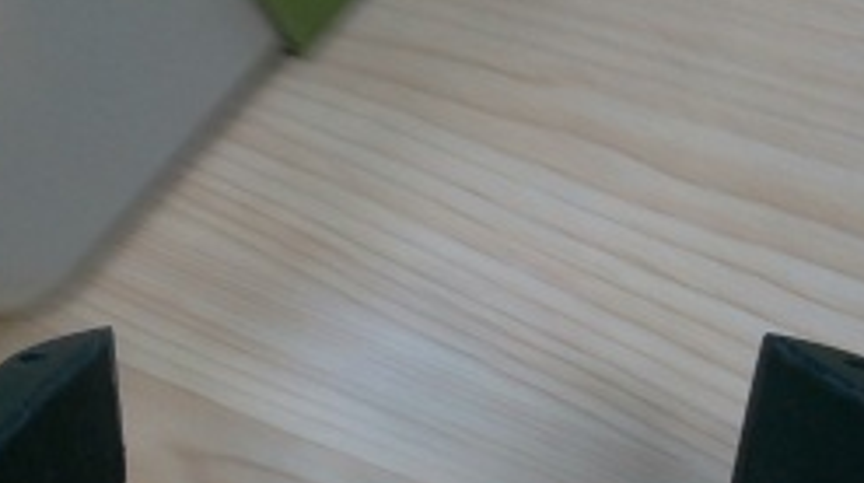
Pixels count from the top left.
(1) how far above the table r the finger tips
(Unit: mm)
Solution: Approximately 35 mm.
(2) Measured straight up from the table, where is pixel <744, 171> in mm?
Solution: Approximately 0 mm.
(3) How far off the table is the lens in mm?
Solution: Approximately 134 mm.
